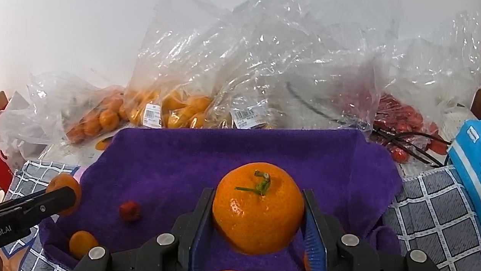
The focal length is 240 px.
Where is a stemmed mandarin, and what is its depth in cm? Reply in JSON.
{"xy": [257, 208], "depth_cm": 9.3}
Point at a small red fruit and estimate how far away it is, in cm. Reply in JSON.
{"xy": [129, 211], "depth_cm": 21.3}
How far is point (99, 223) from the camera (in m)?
0.214
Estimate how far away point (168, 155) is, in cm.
29.2
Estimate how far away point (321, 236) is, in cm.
7.9
